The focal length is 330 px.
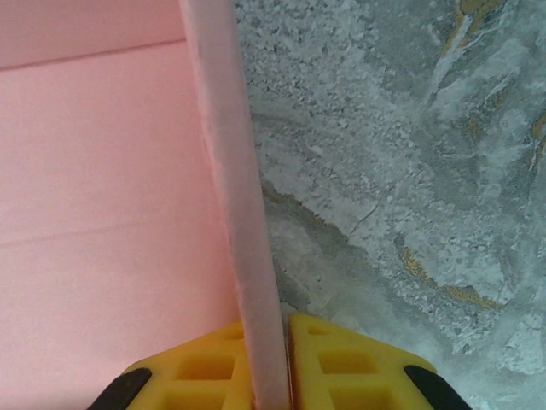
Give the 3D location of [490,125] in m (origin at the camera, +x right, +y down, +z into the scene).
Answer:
(0.056, -0.021, 0.086)

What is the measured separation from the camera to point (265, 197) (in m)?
0.089

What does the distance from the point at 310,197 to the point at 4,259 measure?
0.265 feet

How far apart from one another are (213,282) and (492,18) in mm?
96

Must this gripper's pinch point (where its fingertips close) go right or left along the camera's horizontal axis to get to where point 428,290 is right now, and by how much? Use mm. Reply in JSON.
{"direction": "right", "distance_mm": 43}

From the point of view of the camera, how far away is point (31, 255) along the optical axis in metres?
0.085

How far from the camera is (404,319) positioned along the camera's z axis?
9.7cm

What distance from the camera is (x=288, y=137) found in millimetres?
86

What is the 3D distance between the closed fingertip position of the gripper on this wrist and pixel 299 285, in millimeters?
14

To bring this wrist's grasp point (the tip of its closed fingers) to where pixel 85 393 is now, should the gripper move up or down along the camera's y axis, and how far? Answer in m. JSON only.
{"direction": "down", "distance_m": 0.019}

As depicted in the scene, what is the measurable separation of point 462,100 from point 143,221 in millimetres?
87

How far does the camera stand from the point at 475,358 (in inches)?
3.95

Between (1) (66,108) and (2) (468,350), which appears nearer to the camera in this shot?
(1) (66,108)

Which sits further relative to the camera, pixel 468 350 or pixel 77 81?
pixel 468 350

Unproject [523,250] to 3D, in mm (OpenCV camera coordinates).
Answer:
(71, 13, 93)

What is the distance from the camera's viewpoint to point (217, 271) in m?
0.088

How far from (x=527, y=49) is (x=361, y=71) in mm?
42

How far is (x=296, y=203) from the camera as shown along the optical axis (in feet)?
0.293

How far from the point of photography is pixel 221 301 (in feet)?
0.294

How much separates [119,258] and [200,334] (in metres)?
0.030

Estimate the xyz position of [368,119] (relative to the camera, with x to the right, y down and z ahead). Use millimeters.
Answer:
(24, -22, 85)

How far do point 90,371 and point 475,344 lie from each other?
0.113 metres

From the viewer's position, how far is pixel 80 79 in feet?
0.257

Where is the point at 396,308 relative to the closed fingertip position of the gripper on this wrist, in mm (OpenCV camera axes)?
(34, -5, 3)
